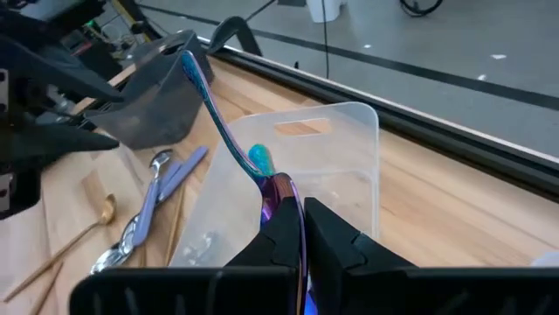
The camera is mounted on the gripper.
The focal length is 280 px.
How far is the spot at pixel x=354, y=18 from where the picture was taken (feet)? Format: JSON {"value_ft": 6.8}
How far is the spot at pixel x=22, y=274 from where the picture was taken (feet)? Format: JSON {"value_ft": 1.2}
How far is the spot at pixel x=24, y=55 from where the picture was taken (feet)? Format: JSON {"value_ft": 0.5}
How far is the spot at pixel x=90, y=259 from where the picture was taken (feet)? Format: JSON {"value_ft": 1.1}
